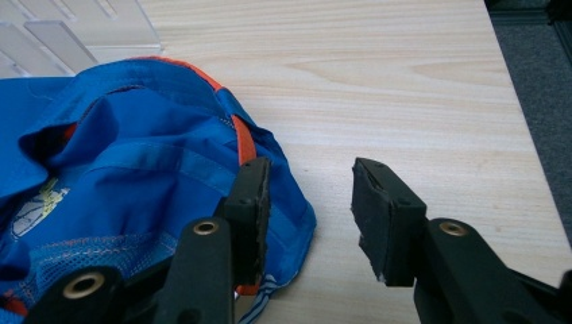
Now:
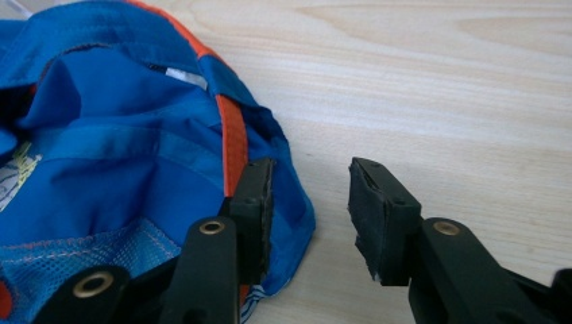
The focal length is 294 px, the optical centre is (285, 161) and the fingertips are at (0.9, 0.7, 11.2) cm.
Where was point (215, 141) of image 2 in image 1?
[227, 157]
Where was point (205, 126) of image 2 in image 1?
[220, 143]
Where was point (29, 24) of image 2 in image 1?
[75, 79]
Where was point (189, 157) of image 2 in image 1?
[205, 172]
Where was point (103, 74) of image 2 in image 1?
[137, 107]
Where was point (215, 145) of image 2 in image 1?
[228, 159]
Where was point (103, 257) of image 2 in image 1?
[129, 258]
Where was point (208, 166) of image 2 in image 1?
[221, 180]
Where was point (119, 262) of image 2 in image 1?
[141, 265]
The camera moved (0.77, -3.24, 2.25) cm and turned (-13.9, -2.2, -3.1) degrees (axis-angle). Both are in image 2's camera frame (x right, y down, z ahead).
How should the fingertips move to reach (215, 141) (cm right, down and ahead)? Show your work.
Same point in image 1: (227, 157)
Lens distortion: small
Corrected for the turn = (227, 157) rotated by (13.9, 2.2, 3.1) degrees = (239, 81)
Shift in y = 81 - 141 = -60 px
Pixels from centre = 81 - 161 = -80 px
Depth = (focal length * move down - pixels from centre * move ahead) / shift = (294 * (-3.24) - (-80) * 2.25) / (-60) = (-952.56 - (-180)) / (-60) = -772.56 / (-60) = 12.9 cm
Right of the camera = (x - centre x) * depth / focal length = (215 - 285) * 12.9 / 294 = -3.1 cm
Down from the camera = (y - centre y) * depth / focal length = (141 - 161) * 12.9 / 294 = -0.9 cm
Offset = (right, down, depth) - fingertips = (-3.1, -0.9, 12.9) - (0.9, 0.7, 11.2) = (-4.0, -1.6, 1.7) cm
Between the fingers? no
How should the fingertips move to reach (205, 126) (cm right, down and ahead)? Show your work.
Same point in image 1: (220, 143)
Lens distortion: small
Corrected for the turn = (220, 143) rotated by (13.9, 2.2, 3.1) degrees = (232, 66)
Shift in y = 66 - 126 = -60 px
Pixels from centre = 66 - 161 = -95 px
Depth = (focal length * move down - pixels from centre * move ahead) / shift = (294 * (-3.24) - (-95) * 2.25) / (-60) = (-952.56 - (-213.75)) / (-60) = -738.81 / (-60) = 12.3 cm
Right of the camera = (x - centre x) * depth / focal length = (205 - 285) * 12.3 / 294 = -3.3 cm
Down from the camera = (y - centre y) * depth / focal length = (126 - 161) * 12.3 / 294 = -1.5 cm
Offset = (right, down, depth) - fingertips = (-3.3, -1.5, 12.3) - (0.9, 0.7, 11.2) = (-4.2, -2.2, 1.1) cm
Between the fingers? no
